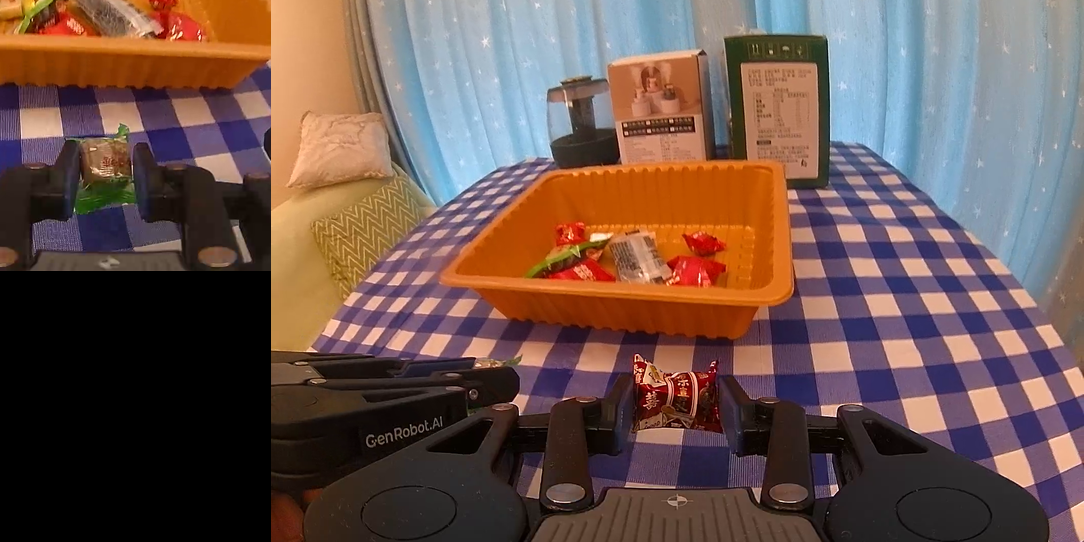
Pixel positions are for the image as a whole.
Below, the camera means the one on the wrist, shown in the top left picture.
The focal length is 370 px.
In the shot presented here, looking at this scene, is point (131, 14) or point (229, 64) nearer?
point (229, 64)

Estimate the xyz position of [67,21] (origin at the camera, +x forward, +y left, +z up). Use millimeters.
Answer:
(267, 51, 84)

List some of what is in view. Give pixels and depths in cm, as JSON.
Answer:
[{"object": "green-wrapped candy", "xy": [105, 174], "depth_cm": 14.4}, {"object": "orange tray", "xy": [244, 55], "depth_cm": 23.4}]

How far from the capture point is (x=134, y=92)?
280 mm

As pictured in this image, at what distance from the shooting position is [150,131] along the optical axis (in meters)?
0.259

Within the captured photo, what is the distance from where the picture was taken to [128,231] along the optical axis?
210 millimetres

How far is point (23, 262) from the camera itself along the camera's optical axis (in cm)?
6.4

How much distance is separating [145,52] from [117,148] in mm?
88

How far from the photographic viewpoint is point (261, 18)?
11.25 inches

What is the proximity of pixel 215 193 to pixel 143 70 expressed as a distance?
0.176 m

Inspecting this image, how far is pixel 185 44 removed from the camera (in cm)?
22.7

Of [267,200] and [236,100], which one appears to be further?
[236,100]

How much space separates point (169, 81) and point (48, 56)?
0.093 metres

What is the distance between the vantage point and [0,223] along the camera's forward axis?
7.4cm

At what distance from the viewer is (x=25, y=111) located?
0.817 ft

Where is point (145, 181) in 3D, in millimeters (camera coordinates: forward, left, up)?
(107, -3, -13)

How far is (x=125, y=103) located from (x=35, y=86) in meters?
0.067

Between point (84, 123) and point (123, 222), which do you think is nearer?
point (123, 222)
